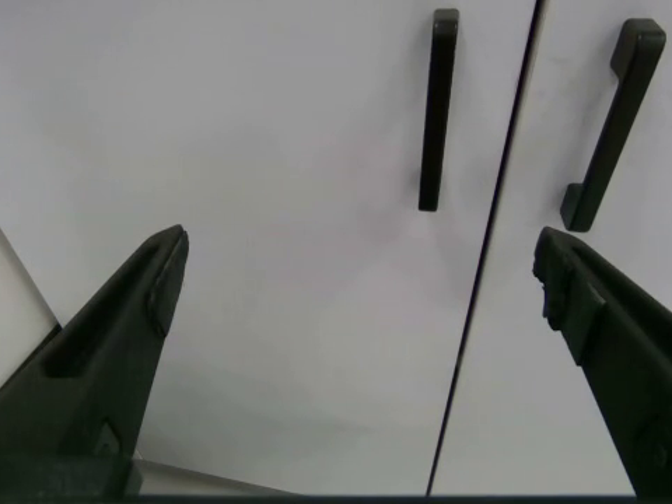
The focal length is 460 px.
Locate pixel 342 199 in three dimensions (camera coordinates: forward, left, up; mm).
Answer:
(290, -4, 33)

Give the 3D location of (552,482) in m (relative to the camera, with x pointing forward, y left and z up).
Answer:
(0.413, -0.197, -0.210)

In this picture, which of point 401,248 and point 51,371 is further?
point 401,248

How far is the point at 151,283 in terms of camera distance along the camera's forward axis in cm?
9.9

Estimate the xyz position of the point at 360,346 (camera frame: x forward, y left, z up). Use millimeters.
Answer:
(373, -20, -77)

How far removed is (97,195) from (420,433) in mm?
346

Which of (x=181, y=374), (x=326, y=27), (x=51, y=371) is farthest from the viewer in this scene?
(x=181, y=374)

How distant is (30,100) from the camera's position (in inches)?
11.67

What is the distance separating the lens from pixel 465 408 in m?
0.38

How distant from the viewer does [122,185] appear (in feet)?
1.08

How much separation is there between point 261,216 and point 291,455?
0.34 m

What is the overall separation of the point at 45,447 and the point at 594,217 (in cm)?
26.8

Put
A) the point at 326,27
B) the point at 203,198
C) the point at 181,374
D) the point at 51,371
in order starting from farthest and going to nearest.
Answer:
the point at 181,374, the point at 203,198, the point at 326,27, the point at 51,371

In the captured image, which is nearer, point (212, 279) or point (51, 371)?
point (51, 371)

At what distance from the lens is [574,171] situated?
24.0 centimetres

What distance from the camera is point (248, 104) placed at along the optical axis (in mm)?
267

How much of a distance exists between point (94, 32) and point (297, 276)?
7.86 inches

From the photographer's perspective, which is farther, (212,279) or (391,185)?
(212,279)

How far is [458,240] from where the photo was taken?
0.28 m

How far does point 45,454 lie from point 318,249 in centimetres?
26.4

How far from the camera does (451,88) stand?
0.755 feet

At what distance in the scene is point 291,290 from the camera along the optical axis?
13.94 inches

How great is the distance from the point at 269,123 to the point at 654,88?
0.20 m
